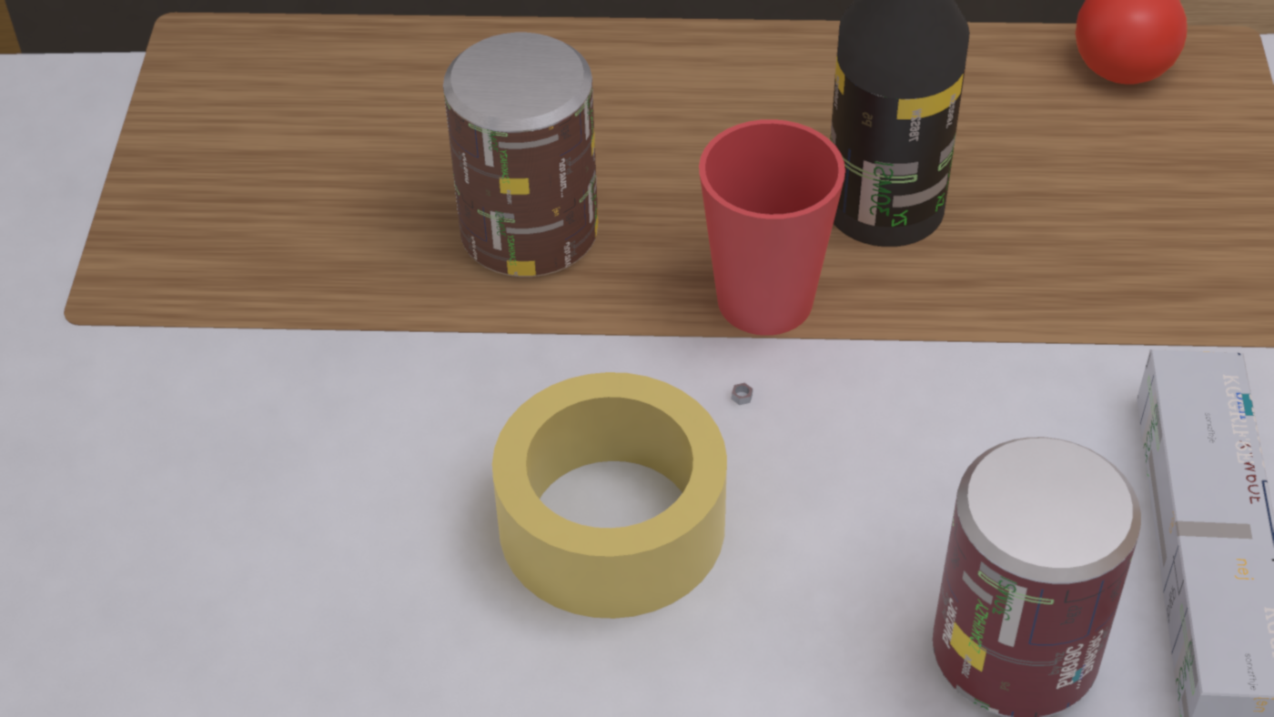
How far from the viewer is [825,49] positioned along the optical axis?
115.2cm

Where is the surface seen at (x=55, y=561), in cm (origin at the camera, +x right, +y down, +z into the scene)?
(-27.2, 9.5, 91.6)

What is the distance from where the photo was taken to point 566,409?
913mm

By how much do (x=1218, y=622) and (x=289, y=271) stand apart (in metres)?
0.50

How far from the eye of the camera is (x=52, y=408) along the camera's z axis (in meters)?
0.98

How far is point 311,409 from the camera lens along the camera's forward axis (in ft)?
3.20

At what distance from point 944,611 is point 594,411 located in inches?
7.52

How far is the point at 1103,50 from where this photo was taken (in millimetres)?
1097

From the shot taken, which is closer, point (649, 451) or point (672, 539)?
point (672, 539)

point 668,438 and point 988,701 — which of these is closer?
point 988,701

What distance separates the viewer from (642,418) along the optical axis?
92.2 centimetres

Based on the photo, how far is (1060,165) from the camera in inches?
42.66

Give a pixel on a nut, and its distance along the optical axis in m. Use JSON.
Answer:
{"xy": [742, 388], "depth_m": 0.977}

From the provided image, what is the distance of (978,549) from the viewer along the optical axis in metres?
0.78

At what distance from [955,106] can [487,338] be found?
26.5 cm

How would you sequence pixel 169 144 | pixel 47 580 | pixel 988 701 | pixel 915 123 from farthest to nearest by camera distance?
pixel 169 144
pixel 915 123
pixel 47 580
pixel 988 701

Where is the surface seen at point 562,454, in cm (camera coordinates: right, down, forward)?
(-3.5, 4.6, 93.4)

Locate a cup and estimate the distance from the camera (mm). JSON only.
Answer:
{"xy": [765, 247], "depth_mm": 943}

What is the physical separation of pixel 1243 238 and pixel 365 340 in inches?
18.37
